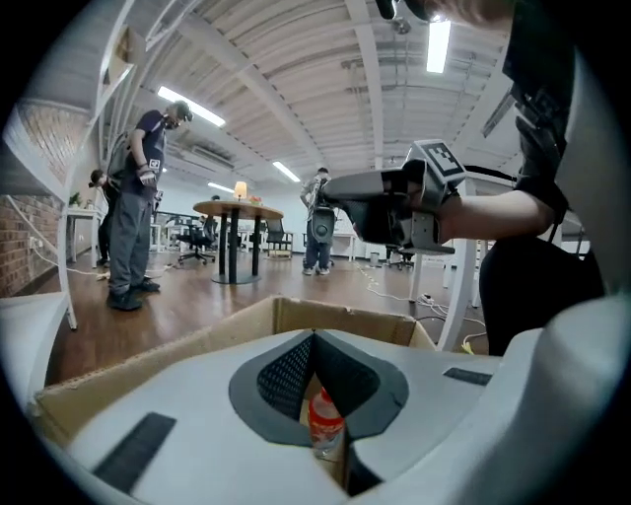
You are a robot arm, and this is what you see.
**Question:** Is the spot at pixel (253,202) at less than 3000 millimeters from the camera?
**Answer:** Yes.

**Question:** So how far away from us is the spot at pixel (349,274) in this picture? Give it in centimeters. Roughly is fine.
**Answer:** Roughly 211 centimeters.

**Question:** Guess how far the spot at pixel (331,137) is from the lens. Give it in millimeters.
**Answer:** Roughly 2994 millimeters.

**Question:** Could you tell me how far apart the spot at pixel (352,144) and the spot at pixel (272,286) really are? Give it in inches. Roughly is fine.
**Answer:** Roughly 144 inches.

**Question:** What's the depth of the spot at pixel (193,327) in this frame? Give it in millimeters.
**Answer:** Roughly 541 millimeters.

